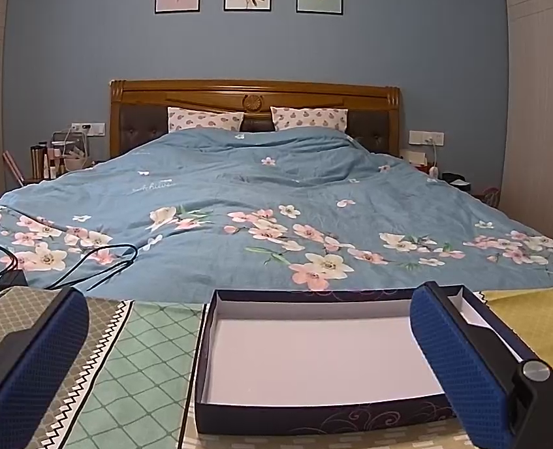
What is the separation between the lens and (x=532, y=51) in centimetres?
203.2

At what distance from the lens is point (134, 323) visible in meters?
0.405

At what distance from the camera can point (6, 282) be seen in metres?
0.617

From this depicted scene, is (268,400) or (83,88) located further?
(83,88)

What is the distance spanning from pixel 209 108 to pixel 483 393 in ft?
7.771

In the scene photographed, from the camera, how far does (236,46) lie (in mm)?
2294

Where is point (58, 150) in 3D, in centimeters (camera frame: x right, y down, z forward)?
(-140.4, -45.0, 229.1)

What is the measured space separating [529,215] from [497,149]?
0.559 meters

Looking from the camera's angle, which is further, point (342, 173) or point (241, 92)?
point (241, 92)

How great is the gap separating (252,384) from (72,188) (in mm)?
1140

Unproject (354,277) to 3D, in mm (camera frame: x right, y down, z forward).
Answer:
(140, 96, 712)

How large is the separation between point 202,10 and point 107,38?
2.174 ft

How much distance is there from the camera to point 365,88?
232.5cm

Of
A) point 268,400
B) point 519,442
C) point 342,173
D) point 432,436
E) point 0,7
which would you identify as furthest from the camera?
point 0,7

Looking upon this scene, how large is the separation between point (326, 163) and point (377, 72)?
0.912 meters

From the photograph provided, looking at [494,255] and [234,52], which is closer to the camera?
[494,255]

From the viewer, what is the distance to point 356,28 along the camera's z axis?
227.3 centimetres

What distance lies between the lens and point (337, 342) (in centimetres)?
39.8

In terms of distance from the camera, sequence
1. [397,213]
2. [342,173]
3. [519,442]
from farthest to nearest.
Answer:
1. [342,173]
2. [397,213]
3. [519,442]

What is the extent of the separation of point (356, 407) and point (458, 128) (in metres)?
2.605

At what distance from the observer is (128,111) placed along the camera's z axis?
2301 millimetres

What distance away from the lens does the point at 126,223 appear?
3.300ft

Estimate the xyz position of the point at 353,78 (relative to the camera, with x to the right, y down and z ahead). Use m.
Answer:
(0.492, -0.898, 2.365)
